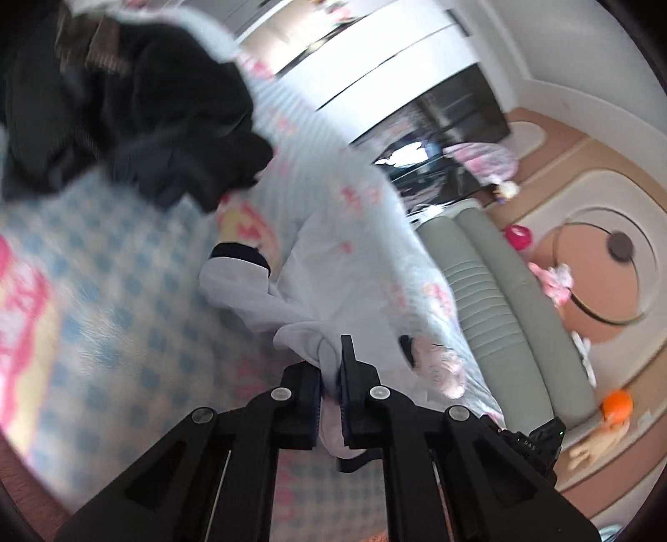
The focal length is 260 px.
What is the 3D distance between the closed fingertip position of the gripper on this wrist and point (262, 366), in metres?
0.138

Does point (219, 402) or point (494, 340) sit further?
point (494, 340)

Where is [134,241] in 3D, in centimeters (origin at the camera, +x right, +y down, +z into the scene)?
(-17.7, -3.3, 18.6)

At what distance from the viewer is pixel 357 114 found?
1751 millimetres

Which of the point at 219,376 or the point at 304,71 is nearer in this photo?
the point at 219,376

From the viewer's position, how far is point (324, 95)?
1642 mm

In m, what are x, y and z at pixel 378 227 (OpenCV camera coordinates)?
(0.186, -0.183, 0.915)

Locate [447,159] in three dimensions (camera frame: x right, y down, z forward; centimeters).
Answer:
(110.2, -107.9, 199.7)

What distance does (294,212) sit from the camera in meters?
0.500

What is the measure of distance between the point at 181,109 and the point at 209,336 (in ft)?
0.807

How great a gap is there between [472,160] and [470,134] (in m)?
0.408

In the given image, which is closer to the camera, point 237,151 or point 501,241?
point 237,151

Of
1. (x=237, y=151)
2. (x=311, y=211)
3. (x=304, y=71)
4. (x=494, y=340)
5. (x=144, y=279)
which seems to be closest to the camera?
(x=144, y=279)

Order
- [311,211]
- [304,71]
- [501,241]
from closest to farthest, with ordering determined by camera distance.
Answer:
[311,211] < [501,241] < [304,71]

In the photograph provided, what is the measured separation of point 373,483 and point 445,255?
4.237ft

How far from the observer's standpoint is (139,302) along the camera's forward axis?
0.550ft

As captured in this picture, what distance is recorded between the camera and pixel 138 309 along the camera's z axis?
16.4cm

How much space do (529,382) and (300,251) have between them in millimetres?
1014

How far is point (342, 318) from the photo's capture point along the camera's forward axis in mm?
406

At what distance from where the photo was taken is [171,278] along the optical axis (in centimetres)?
20.7

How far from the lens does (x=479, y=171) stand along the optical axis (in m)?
1.555

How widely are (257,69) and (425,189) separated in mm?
1899

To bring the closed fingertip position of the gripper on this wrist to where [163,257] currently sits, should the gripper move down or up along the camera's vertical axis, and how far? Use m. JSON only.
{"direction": "up", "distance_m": 0.054}

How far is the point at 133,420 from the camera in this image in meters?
0.118

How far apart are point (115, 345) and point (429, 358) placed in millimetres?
582

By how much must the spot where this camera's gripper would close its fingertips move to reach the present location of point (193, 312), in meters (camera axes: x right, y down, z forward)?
(-0.122, -0.003, 0.082)

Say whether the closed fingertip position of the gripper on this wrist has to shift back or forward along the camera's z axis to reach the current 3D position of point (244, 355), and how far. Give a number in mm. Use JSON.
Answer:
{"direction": "forward", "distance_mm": 102}
